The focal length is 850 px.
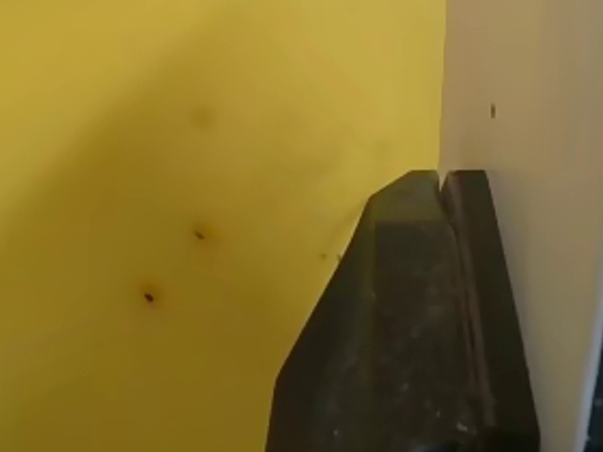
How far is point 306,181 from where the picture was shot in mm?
164

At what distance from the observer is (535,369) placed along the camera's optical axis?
63 mm

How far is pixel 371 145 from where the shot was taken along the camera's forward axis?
17.8 cm

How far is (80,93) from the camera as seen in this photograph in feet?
0.48

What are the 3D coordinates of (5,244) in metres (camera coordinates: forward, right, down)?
(0.128, -0.042, 0.002)

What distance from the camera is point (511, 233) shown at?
70 mm

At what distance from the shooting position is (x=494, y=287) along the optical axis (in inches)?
2.71

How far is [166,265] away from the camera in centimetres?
14.0

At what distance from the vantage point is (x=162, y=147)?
0.491 ft

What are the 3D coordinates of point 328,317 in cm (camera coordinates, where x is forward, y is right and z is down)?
(7.2, 0.2, 0.7)

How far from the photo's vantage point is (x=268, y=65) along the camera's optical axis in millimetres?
172
